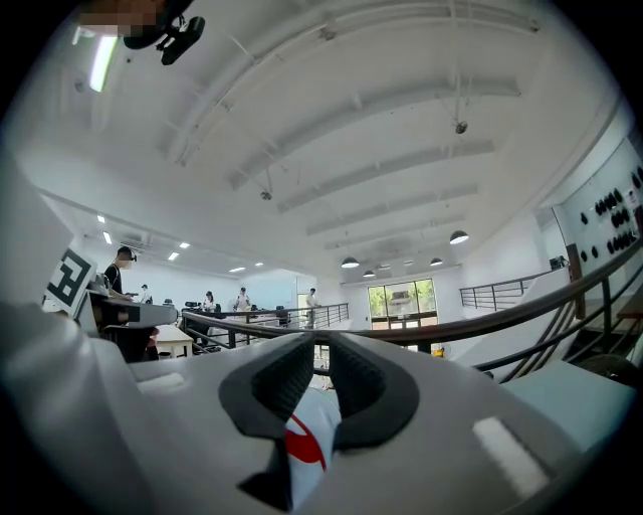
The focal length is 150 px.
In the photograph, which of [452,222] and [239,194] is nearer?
[239,194]

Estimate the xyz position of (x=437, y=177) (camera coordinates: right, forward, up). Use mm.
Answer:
(3065, 3174, 2102)

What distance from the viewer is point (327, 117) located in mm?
1940

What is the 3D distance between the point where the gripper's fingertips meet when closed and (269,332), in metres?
1.023

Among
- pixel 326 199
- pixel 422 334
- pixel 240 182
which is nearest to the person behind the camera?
pixel 422 334

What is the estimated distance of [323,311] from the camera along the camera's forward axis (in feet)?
20.304

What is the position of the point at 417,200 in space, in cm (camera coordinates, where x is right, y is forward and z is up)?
(292.8, 404.0, 172.3)

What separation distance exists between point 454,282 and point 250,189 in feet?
28.645

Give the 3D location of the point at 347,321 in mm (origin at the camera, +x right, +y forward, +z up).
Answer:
(1326, 7466, -3328)

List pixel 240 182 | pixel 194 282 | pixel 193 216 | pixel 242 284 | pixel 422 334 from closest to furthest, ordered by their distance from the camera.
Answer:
1. pixel 422 334
2. pixel 193 216
3. pixel 240 182
4. pixel 194 282
5. pixel 242 284

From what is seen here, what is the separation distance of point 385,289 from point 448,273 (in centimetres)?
321.2

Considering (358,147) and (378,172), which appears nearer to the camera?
(358,147)

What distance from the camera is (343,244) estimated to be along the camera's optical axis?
6350mm

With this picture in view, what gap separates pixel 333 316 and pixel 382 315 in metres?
2.776

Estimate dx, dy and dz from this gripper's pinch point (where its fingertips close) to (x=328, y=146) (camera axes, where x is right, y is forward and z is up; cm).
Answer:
(13.3, 243.6, 217.8)

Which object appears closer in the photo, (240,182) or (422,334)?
(422,334)

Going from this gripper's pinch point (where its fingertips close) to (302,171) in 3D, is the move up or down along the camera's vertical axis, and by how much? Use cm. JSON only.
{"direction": "up", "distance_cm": 197.2}

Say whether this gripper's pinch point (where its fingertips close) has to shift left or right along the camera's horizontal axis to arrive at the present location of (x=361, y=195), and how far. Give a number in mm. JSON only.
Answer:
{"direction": "right", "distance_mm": 1125}

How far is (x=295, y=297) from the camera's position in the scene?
6023 millimetres

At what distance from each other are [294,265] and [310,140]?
365.9 centimetres

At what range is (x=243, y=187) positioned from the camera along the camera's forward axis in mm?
3137

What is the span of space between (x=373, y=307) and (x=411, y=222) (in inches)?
185.86

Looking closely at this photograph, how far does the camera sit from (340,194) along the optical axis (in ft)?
12.961

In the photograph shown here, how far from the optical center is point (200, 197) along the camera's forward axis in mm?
2546

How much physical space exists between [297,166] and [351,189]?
5.025 ft

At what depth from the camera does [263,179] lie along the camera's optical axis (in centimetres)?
316.2

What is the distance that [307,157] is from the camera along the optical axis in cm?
276.1
